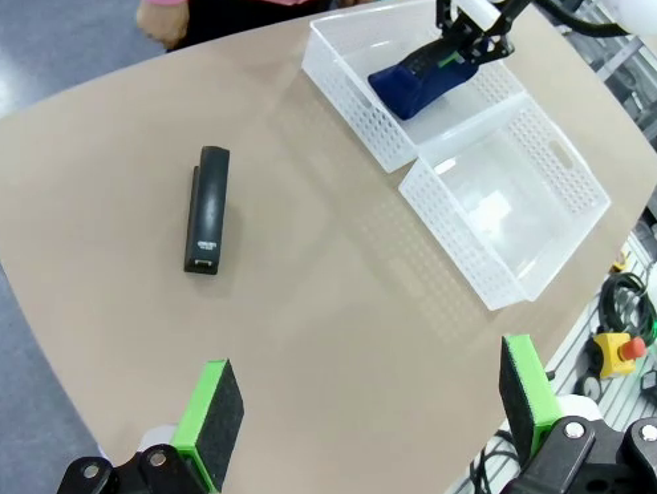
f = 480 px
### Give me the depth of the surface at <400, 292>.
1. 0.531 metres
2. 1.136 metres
1

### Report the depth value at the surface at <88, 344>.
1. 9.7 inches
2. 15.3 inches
2

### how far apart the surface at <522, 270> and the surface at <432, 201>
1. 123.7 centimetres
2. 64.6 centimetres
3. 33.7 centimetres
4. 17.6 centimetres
4

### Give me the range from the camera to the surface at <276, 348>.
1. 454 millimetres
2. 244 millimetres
1

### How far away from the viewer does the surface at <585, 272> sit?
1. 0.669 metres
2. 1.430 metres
1

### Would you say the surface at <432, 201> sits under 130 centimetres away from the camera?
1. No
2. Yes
2

